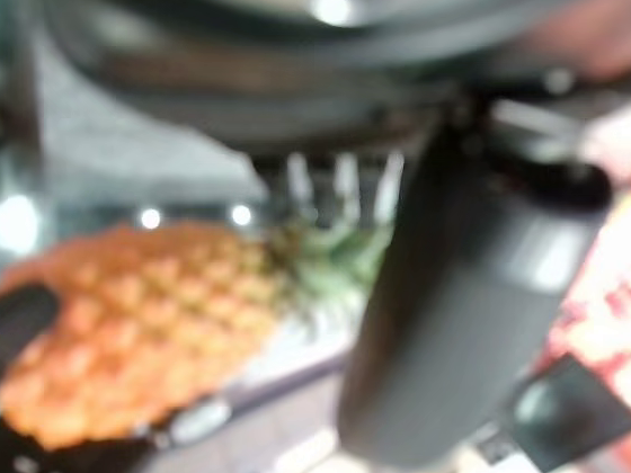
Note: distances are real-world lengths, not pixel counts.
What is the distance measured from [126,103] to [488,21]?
101 mm

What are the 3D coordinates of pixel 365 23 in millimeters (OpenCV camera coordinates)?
(12, -49, 81)

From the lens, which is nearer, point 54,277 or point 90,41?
point 90,41

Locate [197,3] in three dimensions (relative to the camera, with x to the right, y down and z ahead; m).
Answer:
(-0.026, -0.051, 0.082)

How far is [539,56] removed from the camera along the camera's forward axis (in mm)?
87

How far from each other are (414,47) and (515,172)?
0.139 ft

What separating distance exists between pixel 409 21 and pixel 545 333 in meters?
0.100

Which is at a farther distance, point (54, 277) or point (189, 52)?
point (54, 277)

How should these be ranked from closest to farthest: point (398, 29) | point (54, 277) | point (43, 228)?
point (398, 29) < point (54, 277) < point (43, 228)

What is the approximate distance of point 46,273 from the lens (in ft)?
0.458

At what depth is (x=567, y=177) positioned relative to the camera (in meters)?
0.091

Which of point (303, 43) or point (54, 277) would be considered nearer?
point (303, 43)

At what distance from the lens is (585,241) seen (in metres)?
0.088

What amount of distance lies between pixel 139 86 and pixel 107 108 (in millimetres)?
135

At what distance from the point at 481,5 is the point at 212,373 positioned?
156 mm

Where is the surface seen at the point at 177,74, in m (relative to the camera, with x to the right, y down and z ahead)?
(-0.036, -0.042, 0.098)

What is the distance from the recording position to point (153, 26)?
0.086 m

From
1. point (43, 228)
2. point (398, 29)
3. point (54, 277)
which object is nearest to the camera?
point (398, 29)

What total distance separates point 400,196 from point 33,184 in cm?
22.5

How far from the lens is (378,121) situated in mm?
112

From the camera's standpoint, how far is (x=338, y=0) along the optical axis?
77mm

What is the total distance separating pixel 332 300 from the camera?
0.534ft

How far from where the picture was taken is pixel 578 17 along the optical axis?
7.8 centimetres
